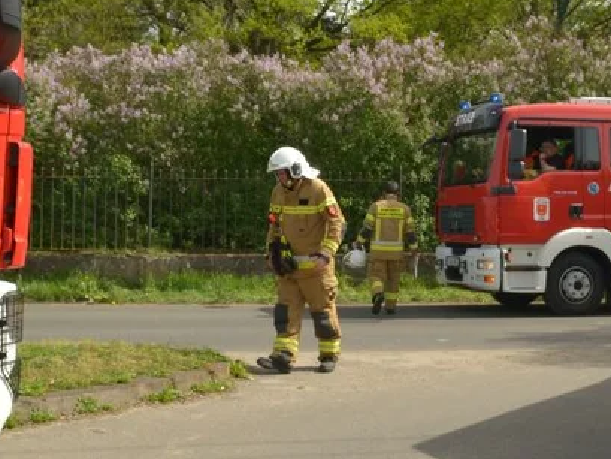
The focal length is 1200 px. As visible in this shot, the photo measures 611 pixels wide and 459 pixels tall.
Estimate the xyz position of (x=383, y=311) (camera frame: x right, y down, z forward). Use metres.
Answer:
(1.07, 1.12, 16.32)

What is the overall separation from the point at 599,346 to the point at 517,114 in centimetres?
416

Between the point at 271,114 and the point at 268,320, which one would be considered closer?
the point at 268,320

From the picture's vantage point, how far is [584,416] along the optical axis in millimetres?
8339

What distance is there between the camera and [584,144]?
15.6m

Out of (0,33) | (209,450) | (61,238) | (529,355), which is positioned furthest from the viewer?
(61,238)

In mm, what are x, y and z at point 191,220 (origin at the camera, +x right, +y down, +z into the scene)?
(-1875, -158, 20142)

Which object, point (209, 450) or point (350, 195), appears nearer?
point (209, 450)

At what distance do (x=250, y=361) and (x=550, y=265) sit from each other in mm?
5958

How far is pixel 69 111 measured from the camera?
20384 millimetres

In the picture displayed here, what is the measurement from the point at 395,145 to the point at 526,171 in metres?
5.54

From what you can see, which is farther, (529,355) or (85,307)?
(85,307)

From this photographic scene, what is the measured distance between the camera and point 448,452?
23.8 feet

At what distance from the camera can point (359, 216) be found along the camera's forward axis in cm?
2068

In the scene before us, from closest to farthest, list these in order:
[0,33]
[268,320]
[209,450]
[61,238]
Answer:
1. [0,33]
2. [209,450]
3. [268,320]
4. [61,238]

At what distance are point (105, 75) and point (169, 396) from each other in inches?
509

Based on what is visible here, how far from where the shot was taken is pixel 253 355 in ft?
37.6

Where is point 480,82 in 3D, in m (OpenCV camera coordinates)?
(3.20, -2.68, 21.66)

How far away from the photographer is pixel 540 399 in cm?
901

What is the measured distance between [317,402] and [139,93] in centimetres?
1275

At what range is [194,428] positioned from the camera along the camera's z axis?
26.5 ft

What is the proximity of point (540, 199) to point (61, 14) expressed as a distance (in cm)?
2295

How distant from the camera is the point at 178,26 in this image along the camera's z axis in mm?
36491
